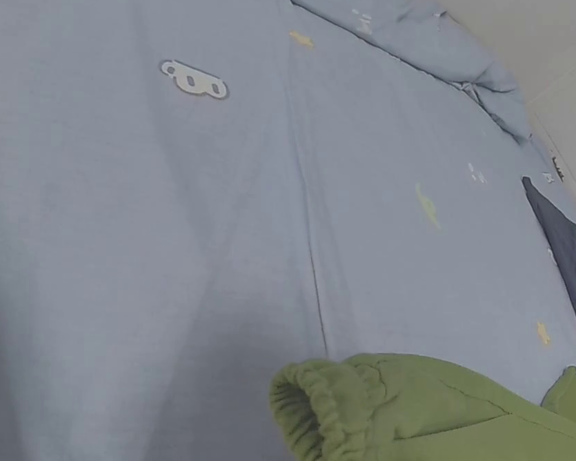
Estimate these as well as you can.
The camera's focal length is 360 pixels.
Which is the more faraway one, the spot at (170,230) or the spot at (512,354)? the spot at (512,354)
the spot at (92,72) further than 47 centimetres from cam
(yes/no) no
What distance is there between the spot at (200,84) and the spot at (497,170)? 51.4 centimetres
